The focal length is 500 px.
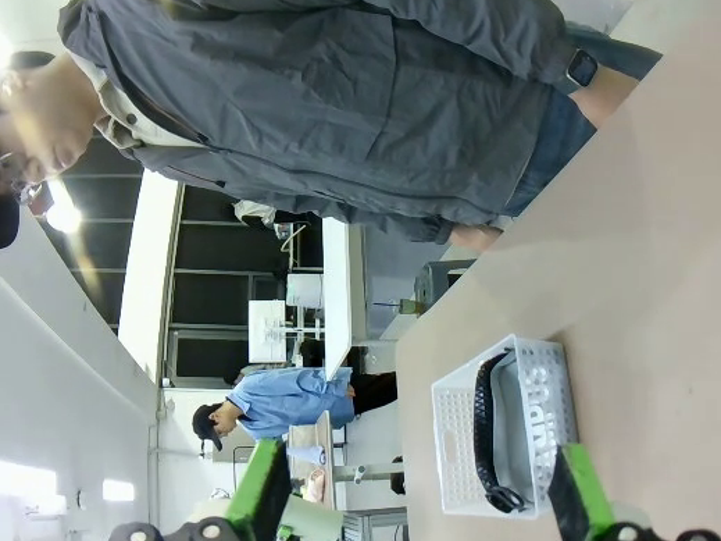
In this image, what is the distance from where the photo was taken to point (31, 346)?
250.3 centimetres

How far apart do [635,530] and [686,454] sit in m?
0.363

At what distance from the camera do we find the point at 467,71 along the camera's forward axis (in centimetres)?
57.5

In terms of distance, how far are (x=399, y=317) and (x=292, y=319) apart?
6.523 feet

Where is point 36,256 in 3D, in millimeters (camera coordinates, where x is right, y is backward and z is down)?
(-1925, -2571, -106)

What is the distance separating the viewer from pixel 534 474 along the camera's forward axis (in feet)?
1.609

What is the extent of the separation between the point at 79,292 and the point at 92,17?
10.717ft

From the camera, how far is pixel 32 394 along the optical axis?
2450 millimetres

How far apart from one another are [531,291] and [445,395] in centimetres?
24.6

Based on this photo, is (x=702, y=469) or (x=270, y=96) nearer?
(x=702, y=469)

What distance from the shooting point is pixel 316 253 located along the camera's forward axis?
5.143m

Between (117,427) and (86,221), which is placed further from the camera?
(86,221)

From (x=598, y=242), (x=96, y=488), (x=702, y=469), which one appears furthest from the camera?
(x=96, y=488)

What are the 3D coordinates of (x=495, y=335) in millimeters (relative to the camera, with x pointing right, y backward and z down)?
(203, -737, 98)

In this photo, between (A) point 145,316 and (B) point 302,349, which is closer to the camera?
(B) point 302,349

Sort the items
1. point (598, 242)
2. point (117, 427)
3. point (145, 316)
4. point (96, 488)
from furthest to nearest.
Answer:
point (145, 316)
point (117, 427)
point (96, 488)
point (598, 242)

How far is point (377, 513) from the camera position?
2225 mm

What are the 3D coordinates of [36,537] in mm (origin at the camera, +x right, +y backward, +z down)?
(-1854, -2133, 1455)

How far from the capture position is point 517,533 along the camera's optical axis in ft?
2.022

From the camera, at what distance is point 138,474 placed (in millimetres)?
4259

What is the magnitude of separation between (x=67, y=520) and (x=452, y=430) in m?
3.044

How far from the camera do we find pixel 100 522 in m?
3.131

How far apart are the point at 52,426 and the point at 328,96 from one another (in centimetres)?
306.6
